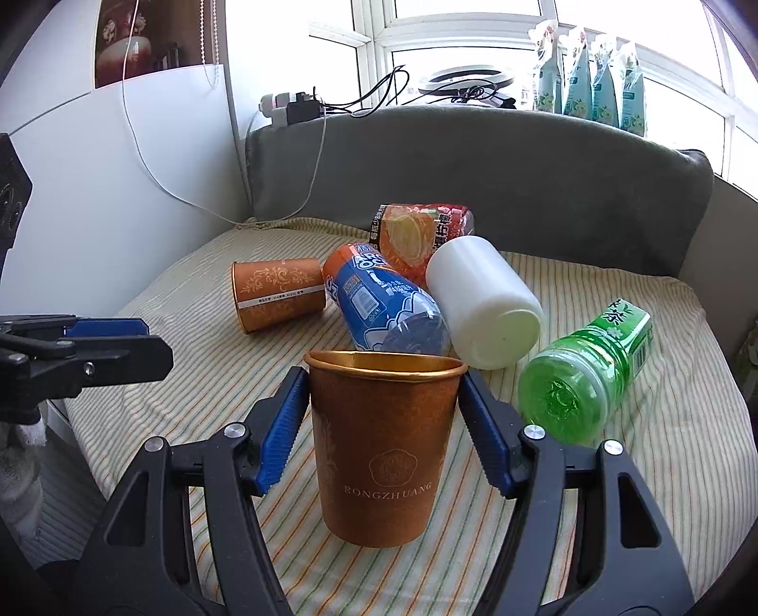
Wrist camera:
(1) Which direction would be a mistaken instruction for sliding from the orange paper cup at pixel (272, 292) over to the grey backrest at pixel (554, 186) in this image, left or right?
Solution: left
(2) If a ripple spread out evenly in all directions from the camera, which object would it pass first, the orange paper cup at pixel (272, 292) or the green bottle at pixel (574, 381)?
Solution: the green bottle
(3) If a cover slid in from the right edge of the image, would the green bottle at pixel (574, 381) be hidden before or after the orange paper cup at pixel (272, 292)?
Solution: before
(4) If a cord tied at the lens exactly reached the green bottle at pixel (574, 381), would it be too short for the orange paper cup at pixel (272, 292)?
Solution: yes
